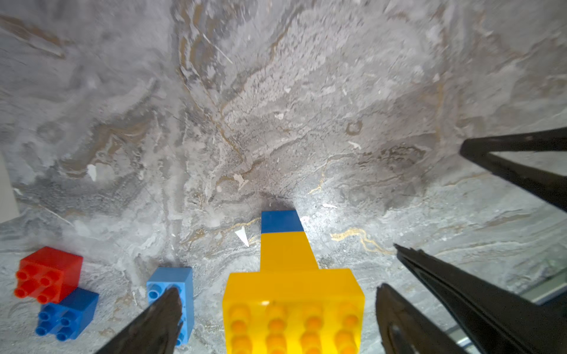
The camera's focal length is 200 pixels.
Let me know the depth of the point at (117, 26). [cm] Just the number.
13.5
distance camera the point at (320, 177)
[cm] Just the number.
17.3
At what distance from the camera does the point at (178, 86) appear, in cm? Just the number.
14.7
